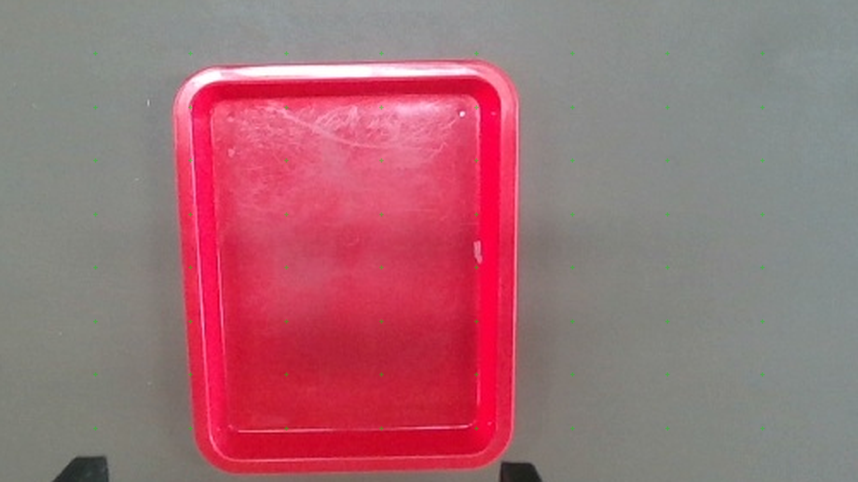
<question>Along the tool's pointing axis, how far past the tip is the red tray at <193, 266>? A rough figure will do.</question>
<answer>Approx. 15 inches.</answer>
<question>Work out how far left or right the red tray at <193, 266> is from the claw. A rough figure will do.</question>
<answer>Estimate: 5 inches to the left.</answer>
